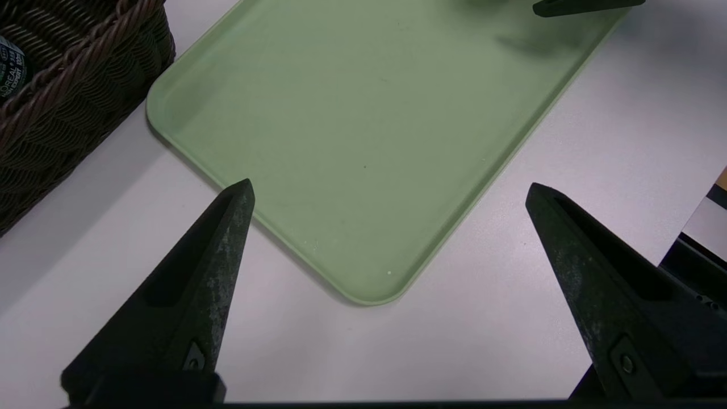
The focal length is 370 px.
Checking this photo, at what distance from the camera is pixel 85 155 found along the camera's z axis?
303mm

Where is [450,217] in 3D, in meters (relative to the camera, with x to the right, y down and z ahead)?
(0.070, 0.009, 0.292)

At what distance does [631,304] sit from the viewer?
0.074 metres

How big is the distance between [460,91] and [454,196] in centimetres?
9.4

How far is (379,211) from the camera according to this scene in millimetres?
293

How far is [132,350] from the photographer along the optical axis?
0.212ft

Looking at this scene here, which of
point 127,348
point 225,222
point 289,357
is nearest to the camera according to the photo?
point 127,348

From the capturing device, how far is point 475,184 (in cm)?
29.7

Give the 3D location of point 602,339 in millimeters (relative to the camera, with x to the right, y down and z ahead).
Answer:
(57, 31, 86)

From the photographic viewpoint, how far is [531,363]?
27.0cm

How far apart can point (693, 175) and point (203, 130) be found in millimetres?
409

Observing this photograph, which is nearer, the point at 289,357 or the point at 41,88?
the point at 41,88

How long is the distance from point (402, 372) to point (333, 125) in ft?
0.663

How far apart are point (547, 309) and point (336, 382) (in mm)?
169

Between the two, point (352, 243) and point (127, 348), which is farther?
point (352, 243)

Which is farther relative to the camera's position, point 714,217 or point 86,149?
point 714,217

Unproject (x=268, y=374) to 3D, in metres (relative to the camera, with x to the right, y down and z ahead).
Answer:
(-0.070, 0.124, 0.270)

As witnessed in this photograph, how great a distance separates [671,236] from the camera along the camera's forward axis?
0.289 meters

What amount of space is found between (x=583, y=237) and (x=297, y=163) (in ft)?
0.787

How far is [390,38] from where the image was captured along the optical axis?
32.5cm

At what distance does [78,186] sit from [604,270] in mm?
368

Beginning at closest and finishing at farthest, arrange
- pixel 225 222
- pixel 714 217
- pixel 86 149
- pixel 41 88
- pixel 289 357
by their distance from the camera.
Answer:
pixel 225 222
pixel 41 88
pixel 289 357
pixel 86 149
pixel 714 217

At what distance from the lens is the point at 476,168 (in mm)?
300
